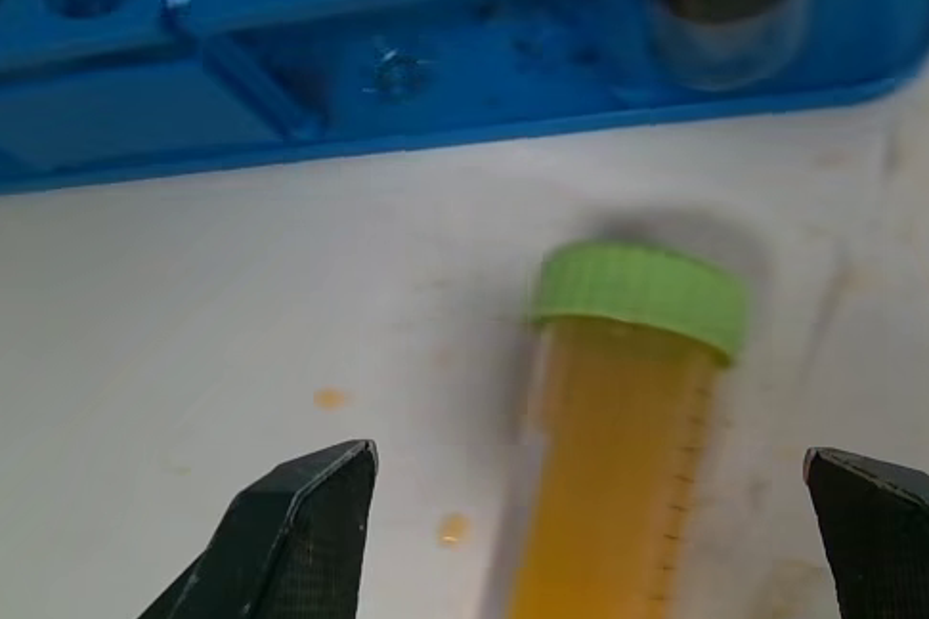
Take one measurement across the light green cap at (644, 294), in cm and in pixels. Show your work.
True span ≈ 3.6 cm
Edge pixels: (542, 273), (747, 316)
Span in the image = √((747 - 542)² + (316 - 273)²) = 209 px
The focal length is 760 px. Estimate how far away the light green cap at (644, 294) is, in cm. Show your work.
Distance from the camera = focal length · true span / span in the image = 760 · 3.6 / 209 = 13.1 cm
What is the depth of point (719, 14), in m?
0.132
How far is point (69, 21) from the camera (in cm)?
14.2
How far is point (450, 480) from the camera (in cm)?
15.1
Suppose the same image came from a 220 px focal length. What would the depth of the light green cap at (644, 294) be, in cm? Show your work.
Distance from the camera = focal length · true span / span in the image = 220 · 3.6 / 209 = 3.8 cm
